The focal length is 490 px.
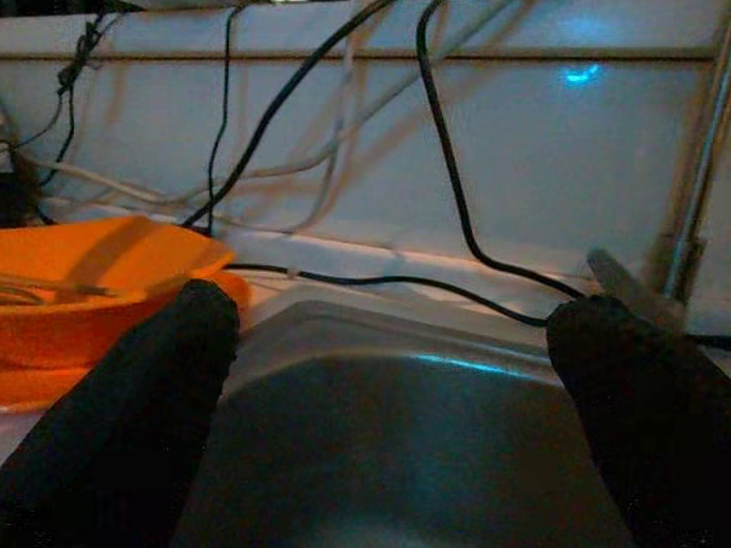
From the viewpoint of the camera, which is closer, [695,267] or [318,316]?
[695,267]

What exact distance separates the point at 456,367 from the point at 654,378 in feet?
0.85

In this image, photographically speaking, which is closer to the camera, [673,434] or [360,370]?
[673,434]

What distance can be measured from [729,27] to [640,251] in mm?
144

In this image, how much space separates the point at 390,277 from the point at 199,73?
10.18 inches

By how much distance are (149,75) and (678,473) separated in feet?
1.72

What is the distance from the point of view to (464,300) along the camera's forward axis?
0.40 m

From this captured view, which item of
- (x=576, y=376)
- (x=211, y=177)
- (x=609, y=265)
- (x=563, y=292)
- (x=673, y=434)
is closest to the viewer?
(x=673, y=434)

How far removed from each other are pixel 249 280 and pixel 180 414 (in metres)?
0.38

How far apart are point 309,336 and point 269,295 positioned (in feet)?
0.26

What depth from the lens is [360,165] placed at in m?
0.41

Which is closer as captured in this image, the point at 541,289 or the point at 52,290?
the point at 52,290

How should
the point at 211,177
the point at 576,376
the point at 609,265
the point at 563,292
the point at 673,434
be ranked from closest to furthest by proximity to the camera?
the point at 673,434
the point at 576,376
the point at 609,265
the point at 563,292
the point at 211,177

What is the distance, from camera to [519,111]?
34.8 centimetres

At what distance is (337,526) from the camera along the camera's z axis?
345 mm

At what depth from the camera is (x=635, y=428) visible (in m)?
0.07

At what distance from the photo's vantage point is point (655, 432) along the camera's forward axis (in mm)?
70

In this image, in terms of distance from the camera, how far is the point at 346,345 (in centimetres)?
34.0

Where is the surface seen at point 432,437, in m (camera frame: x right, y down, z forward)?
(0.046, 0.113, 0.337)

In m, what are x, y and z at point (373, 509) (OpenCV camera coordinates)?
(0.005, 0.171, 0.350)

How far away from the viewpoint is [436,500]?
345 mm

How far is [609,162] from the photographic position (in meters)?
0.34

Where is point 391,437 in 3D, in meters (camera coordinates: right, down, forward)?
(0.018, 0.114, 0.339)
